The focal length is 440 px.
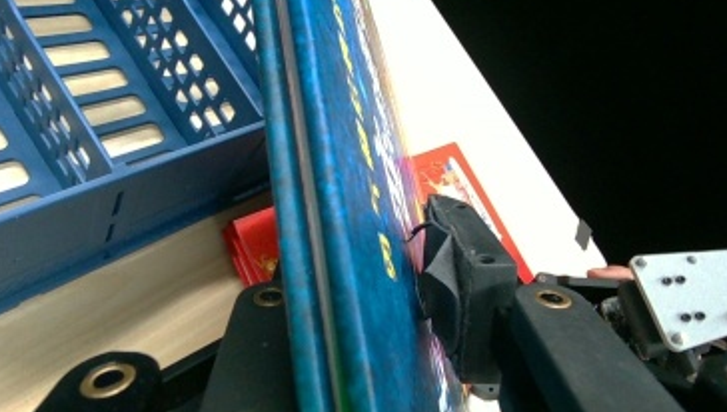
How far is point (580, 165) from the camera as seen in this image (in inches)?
38.75

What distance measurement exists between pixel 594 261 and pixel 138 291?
1.671 feet

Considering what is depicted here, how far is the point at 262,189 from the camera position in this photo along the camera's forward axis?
12.50 inches

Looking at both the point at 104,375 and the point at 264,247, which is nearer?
the point at 104,375

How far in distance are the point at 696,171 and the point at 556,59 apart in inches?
14.17

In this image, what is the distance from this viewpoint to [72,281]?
0.229m

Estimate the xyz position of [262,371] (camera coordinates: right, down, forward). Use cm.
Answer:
(-1.4, 2.3, 6.1)

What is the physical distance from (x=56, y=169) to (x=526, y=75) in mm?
1025

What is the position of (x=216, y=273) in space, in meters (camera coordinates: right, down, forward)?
(-0.094, 0.043, 0.275)

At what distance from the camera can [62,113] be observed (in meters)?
0.192

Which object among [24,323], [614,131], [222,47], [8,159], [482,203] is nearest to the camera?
[24,323]

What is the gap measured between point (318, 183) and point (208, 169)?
0.185 m

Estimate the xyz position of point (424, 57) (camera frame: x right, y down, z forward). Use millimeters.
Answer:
(73, -179, 525)

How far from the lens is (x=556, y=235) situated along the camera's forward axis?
516mm

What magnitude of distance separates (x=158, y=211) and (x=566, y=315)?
0.722ft

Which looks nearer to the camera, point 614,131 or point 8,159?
point 8,159

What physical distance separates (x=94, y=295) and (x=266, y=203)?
0.126m

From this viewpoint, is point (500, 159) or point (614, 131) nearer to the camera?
point (500, 159)

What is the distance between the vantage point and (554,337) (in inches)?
2.70

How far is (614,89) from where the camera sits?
87.0 cm

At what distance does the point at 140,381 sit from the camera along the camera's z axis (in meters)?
0.060

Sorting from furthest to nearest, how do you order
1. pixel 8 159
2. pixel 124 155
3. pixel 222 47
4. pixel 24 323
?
1. pixel 222 47
2. pixel 124 155
3. pixel 8 159
4. pixel 24 323

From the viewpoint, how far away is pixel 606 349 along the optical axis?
0.065m
